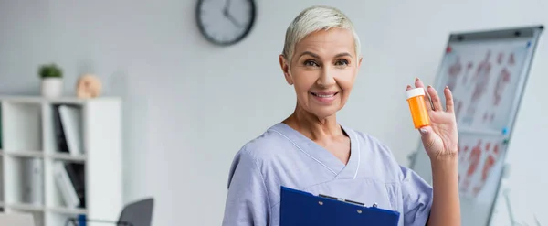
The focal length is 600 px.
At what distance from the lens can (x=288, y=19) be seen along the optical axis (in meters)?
3.10

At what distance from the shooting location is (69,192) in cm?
346

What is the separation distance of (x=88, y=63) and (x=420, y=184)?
2891 mm

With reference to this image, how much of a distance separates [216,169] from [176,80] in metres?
0.56

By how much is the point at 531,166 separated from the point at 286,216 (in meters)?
1.75

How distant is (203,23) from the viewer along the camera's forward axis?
333cm

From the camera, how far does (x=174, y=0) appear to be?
3.43 m

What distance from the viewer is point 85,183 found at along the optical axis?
11.4 ft

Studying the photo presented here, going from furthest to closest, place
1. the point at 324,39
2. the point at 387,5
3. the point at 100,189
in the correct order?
the point at 100,189
the point at 387,5
the point at 324,39

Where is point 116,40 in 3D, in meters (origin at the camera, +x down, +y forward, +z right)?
(-0.43, 3.60, -0.94)

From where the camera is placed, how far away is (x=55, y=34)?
149 inches

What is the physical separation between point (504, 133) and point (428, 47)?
0.64 m

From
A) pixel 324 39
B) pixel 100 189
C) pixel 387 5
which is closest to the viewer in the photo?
pixel 324 39

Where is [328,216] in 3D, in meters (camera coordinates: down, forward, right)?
(0.17, 0.99, 0.09)

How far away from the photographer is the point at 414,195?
1.20 m

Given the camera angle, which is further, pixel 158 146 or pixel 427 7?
pixel 158 146

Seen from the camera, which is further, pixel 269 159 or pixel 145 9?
pixel 145 9

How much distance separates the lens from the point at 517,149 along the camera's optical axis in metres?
2.48

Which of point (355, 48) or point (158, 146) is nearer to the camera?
point (355, 48)

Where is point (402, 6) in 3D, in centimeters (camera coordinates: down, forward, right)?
(-49, 279, 59)

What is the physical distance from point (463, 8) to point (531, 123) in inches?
22.5

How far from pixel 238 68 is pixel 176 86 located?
42 cm

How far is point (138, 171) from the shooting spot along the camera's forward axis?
3627 mm
